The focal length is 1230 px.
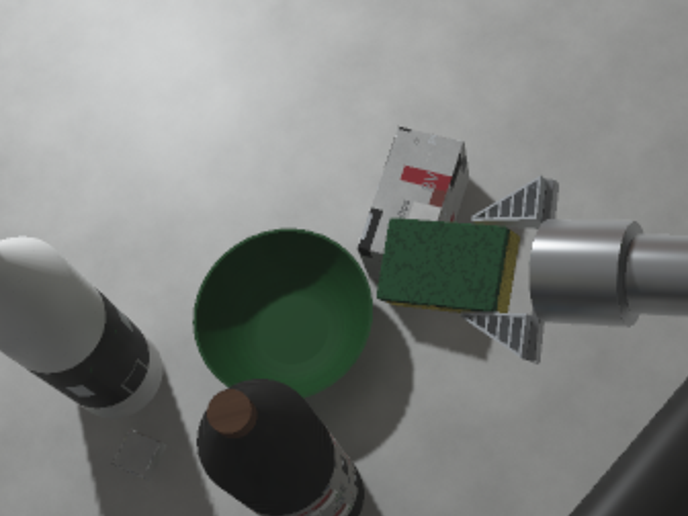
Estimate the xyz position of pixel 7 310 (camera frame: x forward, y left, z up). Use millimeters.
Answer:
(913, 246, -39)

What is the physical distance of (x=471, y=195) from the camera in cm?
117.3

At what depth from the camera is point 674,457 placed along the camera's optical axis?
66.4 centimetres

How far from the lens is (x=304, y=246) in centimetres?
114.4

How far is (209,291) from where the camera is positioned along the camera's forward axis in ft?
3.722

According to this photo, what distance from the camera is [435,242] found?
86.0 centimetres

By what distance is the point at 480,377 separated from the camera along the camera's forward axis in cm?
110.6

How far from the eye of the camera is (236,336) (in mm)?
1147

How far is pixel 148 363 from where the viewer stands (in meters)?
1.119

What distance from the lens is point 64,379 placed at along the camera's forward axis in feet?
3.364
